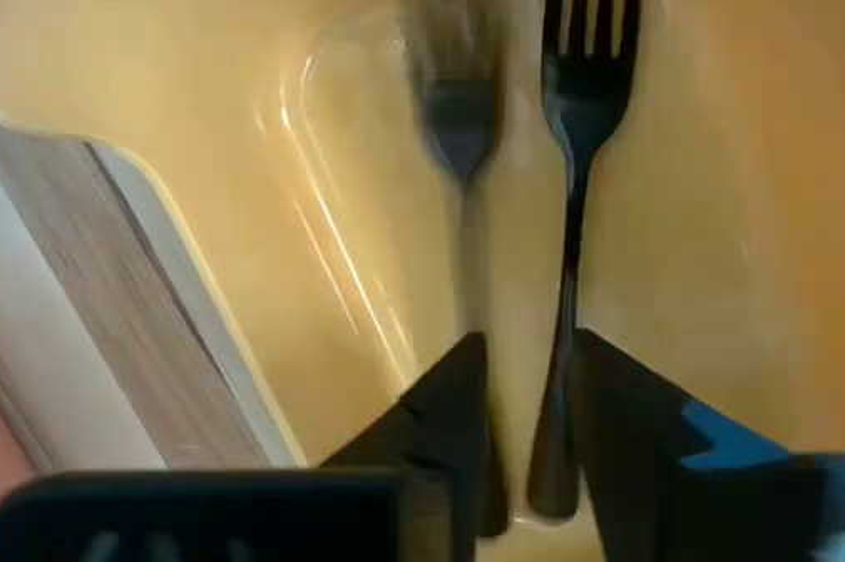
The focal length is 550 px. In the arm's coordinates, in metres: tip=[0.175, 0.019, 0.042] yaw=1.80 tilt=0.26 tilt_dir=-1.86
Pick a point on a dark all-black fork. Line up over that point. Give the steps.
Dark all-black fork: at (576, 161)
Where the gripper would land: (553, 287)
Gap right in the image: about 0.005 m
Gap up in the image: about 0.037 m
Image right, in the arm's axes = (cos(yaw), sin(yaw)) = (cos(1.80), sin(1.80)) = (-0.227, 0.974)
Image up, in the arm's axes = (-sin(yaw), cos(yaw)) = (-0.974, -0.227)
Move = gap right * image right + gap up * image up = 0.005 * (-0.227, 0.974) + 0.037 * (-0.974, -0.227) = (-0.037, -0.004) m
Goal = tip + move = (0.175, 0.019) + (-0.037, -0.004) = (0.138, 0.015) m
Length of the move = sqrt((-0.037)^2 + (-0.004)^2) = 0.037 m
Lined up before moving (within 0.02 m)? 0.037 >= 0.02, so no
